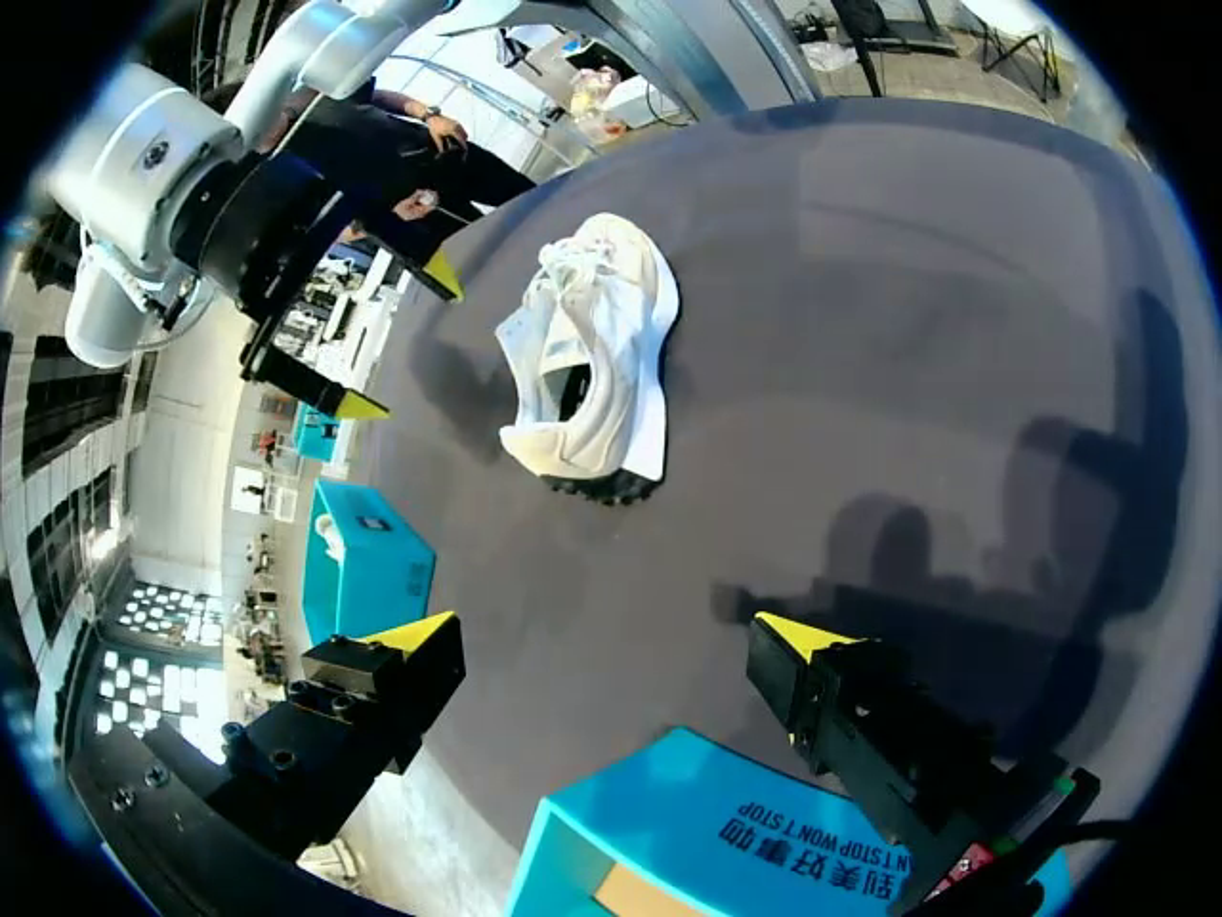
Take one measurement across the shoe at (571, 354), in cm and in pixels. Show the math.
Real span ~ 13.4 cm
Edges: (501, 348), (661, 362)
Span in the image = sqrt((661 - 501)**2 + (362 - 348)**2) = 161 px
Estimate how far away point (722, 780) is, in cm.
19.5
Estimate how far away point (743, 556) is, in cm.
26.4
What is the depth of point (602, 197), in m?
0.46
